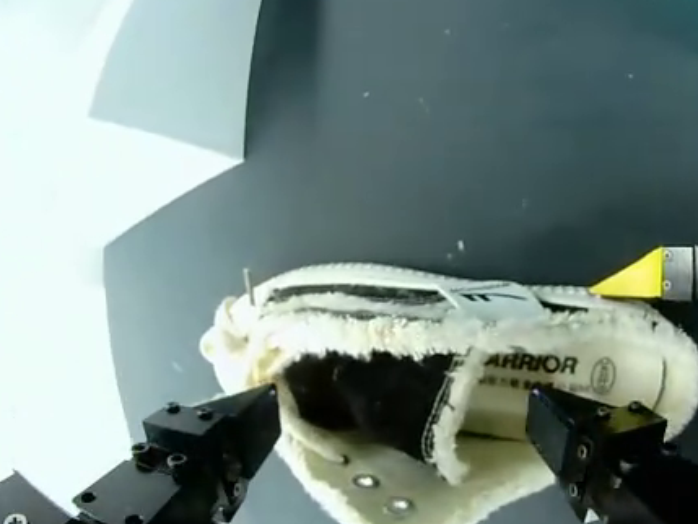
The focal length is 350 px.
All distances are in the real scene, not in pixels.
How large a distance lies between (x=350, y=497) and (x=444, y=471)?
0.116 ft

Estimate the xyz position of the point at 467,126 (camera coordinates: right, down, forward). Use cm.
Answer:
(6.6, -7.9, 17.8)

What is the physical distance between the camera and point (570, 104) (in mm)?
146

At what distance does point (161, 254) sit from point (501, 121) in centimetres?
34.8

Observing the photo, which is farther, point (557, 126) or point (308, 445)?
point (557, 126)

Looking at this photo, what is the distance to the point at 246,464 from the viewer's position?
82mm

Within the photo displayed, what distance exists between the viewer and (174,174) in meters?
0.268

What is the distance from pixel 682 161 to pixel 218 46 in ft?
1.126

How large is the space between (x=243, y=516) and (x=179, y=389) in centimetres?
15.5

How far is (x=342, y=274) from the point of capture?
193 mm

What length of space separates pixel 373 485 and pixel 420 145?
178 mm

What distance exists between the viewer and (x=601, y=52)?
133 millimetres

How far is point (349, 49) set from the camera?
225mm

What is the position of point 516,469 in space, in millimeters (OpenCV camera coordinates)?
(62, 80, 103)

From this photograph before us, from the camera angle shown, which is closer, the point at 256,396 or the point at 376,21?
the point at 256,396

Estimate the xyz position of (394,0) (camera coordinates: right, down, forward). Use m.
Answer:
(0.026, -0.200, 0.207)

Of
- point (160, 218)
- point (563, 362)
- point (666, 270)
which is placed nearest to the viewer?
point (666, 270)

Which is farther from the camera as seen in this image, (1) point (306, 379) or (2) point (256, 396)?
(1) point (306, 379)

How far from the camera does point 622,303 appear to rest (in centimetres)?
10.6

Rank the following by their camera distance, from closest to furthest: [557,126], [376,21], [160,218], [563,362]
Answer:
1. [563,362]
2. [557,126]
3. [376,21]
4. [160,218]

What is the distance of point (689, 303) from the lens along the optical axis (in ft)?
0.360

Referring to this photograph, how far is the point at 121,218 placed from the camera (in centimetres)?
35.3

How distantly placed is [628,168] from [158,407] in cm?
51.2
